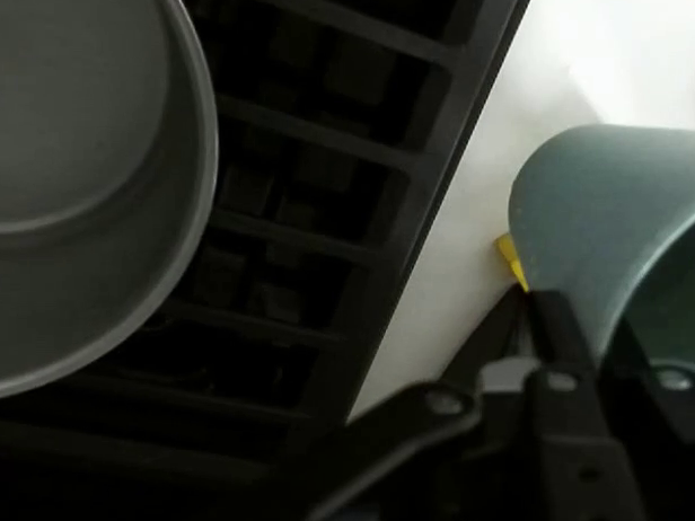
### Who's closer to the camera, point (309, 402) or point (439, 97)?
Point (439, 97)

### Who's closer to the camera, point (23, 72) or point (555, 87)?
Point (23, 72)

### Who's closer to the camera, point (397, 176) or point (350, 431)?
Point (350, 431)

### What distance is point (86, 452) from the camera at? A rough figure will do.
About 42 cm

